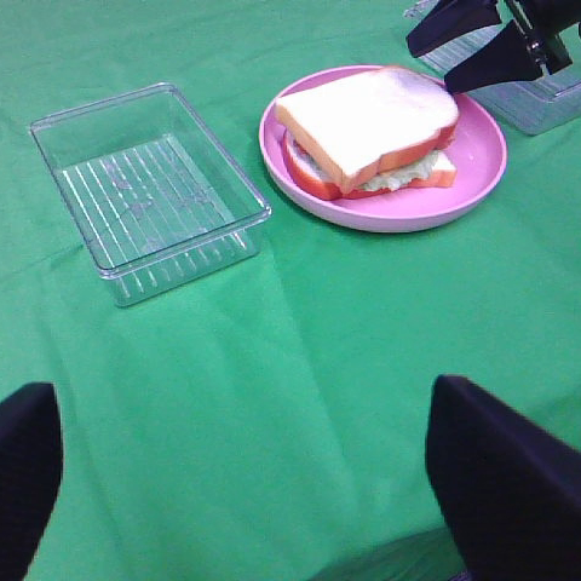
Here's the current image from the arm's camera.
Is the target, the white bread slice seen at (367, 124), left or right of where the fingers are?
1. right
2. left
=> 1
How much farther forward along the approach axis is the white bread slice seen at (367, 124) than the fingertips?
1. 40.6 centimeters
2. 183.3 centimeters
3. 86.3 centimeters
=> 1
